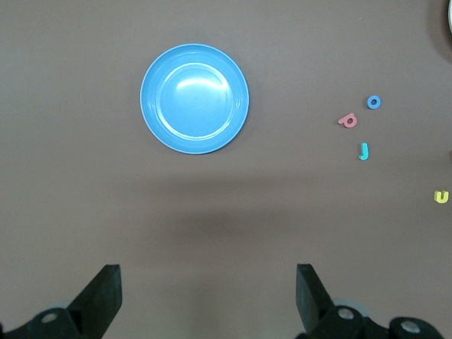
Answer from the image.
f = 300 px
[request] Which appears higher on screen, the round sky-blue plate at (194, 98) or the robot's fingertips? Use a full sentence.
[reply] The round sky-blue plate at (194, 98) is higher in the camera image.
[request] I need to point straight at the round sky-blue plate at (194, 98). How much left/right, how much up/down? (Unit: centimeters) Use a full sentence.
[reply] To face the round sky-blue plate at (194, 98) head-on, the hand should translate 5.3cm left and 13.9cm up.
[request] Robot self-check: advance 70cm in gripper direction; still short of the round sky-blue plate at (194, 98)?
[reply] No.
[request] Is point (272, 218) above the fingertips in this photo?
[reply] Yes.
